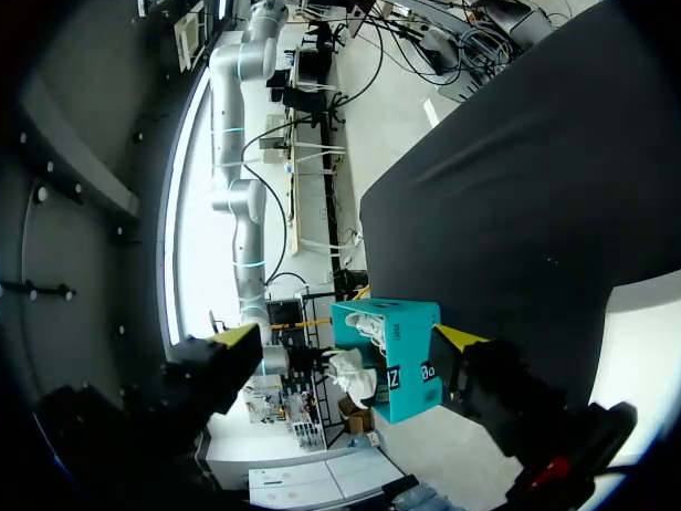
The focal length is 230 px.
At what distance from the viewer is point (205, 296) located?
9.256 feet

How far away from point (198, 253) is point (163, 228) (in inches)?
25.78

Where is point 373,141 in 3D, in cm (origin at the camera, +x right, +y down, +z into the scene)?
(34.5, -120.9, 224.1)

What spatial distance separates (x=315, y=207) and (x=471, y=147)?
338.0 centimetres

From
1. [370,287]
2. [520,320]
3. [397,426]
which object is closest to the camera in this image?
[520,320]

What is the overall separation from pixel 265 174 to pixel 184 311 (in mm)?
2389

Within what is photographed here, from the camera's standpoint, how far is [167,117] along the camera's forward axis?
2.588m

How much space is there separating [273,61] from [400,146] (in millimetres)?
1597

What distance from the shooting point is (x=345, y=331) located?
830 millimetres

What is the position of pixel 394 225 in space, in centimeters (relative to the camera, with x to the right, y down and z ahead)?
(16.4, -9.3, 69.7)

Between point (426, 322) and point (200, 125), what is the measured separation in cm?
434.1

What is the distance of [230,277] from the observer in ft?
9.760

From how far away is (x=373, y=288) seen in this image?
858 millimetres

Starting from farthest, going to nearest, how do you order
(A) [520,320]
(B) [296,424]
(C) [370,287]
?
(B) [296,424] > (C) [370,287] > (A) [520,320]

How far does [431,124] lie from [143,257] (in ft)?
12.047

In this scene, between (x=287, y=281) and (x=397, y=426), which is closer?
(x=397, y=426)

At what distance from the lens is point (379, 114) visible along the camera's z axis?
203.9cm

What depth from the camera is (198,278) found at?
9.260ft

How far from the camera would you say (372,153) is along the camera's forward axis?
2304 millimetres

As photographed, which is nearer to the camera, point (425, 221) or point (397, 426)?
point (425, 221)

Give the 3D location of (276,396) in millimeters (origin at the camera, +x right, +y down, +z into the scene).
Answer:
(-953, 2125, 2947)

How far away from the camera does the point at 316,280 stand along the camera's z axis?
3.373 m
